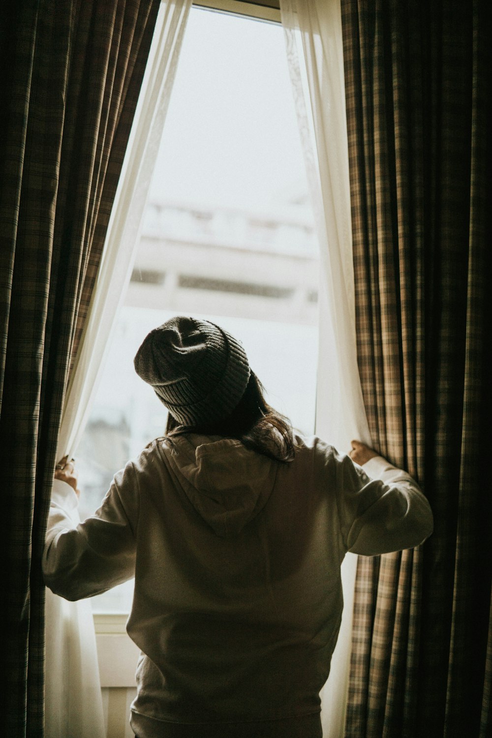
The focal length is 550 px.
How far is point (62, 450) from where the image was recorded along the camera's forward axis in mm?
1363

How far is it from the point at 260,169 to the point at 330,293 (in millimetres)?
512

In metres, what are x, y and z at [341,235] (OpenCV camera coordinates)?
(0.27, -0.38, 1.55)

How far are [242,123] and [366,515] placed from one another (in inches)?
49.7

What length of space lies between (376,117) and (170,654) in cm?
142

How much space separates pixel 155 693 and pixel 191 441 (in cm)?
48

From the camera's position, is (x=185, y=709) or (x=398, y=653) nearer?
(x=185, y=709)

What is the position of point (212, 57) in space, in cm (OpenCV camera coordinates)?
(-10, -96, 169)

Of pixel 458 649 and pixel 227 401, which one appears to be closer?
pixel 227 401

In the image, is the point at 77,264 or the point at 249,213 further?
the point at 249,213

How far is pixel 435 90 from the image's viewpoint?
1571mm

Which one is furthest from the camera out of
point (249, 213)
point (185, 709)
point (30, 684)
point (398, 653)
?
point (249, 213)

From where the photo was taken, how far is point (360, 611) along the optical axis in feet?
4.90

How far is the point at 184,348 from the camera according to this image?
1.06m

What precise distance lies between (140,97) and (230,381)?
0.88 metres

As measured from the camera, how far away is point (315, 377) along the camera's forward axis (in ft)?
5.89

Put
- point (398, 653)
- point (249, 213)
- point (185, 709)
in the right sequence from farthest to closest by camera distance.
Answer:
point (249, 213), point (398, 653), point (185, 709)

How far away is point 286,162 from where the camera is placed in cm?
177

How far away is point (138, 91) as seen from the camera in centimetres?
140

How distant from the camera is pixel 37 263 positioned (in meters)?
1.23

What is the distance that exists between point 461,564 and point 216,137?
145cm

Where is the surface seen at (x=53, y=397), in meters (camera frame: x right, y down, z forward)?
(-0.44, 0.07, 1.26)

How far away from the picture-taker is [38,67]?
1286 mm
